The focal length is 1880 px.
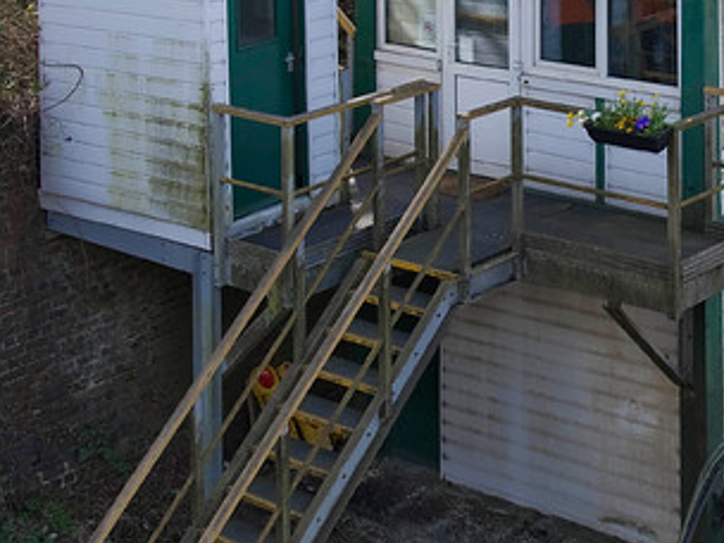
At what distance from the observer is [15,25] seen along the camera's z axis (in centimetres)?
1293

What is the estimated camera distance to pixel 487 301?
12233 millimetres

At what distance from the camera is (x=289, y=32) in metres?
11.7

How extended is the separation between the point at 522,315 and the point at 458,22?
1959mm

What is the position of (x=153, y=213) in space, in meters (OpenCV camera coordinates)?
(-1.25, -0.36, 11.54)

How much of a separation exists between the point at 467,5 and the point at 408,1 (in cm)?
56

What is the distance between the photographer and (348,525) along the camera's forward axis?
483 inches

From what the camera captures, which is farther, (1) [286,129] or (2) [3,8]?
(2) [3,8]

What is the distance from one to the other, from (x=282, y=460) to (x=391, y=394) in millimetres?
863

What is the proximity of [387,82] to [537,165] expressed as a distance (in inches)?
52.4

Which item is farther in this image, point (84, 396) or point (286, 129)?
point (84, 396)

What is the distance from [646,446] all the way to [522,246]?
1.60m

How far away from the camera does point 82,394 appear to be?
40.4 ft

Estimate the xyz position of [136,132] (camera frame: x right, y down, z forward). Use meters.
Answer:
(-1.35, -0.84, 11.49)

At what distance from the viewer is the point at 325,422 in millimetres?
10325

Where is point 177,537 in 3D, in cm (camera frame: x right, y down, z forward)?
(-115, 167, 1211)

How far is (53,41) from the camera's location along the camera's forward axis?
11959 mm

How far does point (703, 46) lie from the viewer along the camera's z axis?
36.0ft

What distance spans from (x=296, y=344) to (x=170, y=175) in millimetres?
1619

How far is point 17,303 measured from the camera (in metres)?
11.9
